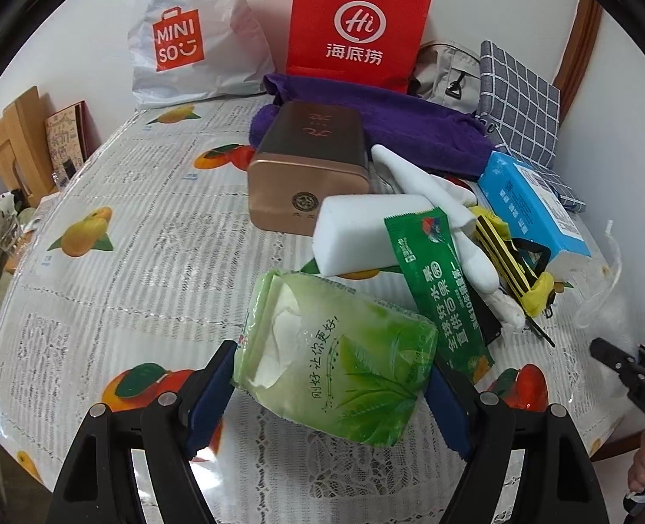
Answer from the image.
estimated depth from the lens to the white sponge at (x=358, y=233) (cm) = 15.1
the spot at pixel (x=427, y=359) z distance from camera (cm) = 8.8
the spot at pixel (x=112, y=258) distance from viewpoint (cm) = 16.6
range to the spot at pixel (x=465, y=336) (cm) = 15.3
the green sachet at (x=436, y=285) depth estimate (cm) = 15.6
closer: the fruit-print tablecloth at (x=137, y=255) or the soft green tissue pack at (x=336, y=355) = soft green tissue pack
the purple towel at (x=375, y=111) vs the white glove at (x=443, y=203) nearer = white glove
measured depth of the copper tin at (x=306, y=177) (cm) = 16.3
